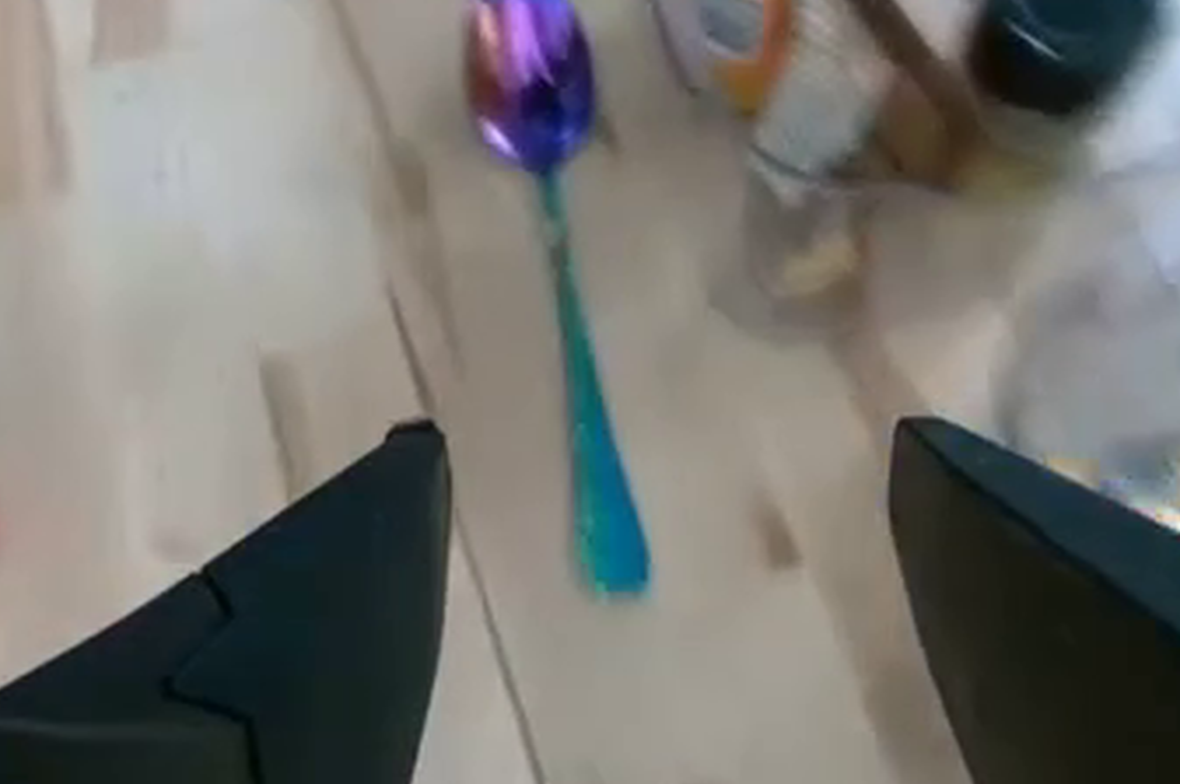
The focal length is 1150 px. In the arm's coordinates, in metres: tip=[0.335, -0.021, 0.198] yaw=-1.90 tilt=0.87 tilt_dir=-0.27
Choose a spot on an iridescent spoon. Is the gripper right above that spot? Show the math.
Iridescent spoon: pixel (530, 64)
Going straight down, the gripper lands at: (683, 754)
Gap right in the image ≈ -0.041 m
Gap up in the image ≈ 0.197 m
Image right, in the arm's axes = (cos(yaw), sin(yaw)) = (cos(-1.90), sin(-1.90)) = (-0.323, -0.946)
Image up, in the arm's axes = (-sin(yaw), cos(yaw)) = (0.946, -0.323)
Move = gap right × image right + gap up × image up = -0.041 × (-0.323, -0.946) + 0.197 × (0.946, -0.323) = (0.200, -0.025) m
New position = tip + move = (0.335, -0.021) + (0.200, -0.025) = (0.535, -0.046) m
Length of the move = √(0.200² + (-0.025)²) = 0.202 m
Lined up (within 0.02 m)? 0.202 ≥ 0.02, so no
